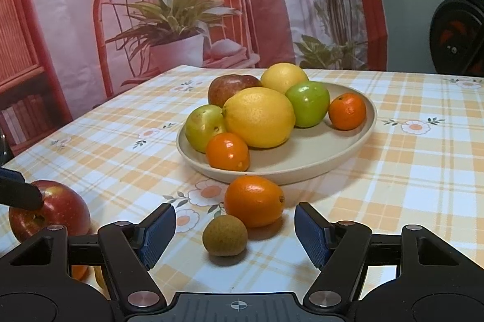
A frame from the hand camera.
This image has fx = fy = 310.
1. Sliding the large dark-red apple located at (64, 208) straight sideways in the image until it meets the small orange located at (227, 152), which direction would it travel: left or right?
right
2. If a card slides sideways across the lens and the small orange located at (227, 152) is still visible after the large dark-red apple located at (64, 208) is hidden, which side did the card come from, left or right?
left
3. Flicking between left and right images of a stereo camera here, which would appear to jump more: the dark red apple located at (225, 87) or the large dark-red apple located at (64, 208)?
the large dark-red apple
